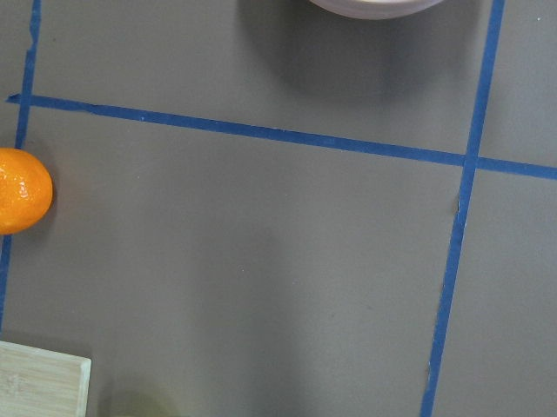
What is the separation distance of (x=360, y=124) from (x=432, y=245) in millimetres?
122

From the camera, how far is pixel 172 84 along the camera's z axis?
0.359m

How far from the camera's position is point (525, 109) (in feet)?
1.111

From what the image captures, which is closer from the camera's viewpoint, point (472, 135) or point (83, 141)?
point (472, 135)

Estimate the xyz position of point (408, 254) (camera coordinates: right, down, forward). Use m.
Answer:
(0.113, 0.041, 0.352)

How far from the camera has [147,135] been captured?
0.363 meters

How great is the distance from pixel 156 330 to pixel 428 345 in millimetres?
246

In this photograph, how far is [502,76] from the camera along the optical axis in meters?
0.339

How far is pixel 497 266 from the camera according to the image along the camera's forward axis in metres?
0.347

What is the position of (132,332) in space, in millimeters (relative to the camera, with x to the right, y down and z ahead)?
(-136, 116, 373)

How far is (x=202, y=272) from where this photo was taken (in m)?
0.366

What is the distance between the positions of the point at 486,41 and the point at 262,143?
0.208m

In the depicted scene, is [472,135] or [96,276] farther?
[96,276]

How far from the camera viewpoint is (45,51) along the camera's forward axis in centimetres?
36.6

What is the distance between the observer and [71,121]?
36.7 centimetres

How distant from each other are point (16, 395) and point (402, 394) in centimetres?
35.6

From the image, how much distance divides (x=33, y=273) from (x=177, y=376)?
0.167m

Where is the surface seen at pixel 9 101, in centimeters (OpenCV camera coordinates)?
(-25.0, -9.8, 37.1)

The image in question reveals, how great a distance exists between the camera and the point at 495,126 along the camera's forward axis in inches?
13.43

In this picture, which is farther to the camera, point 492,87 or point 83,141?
point 83,141

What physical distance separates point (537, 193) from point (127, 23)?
387mm
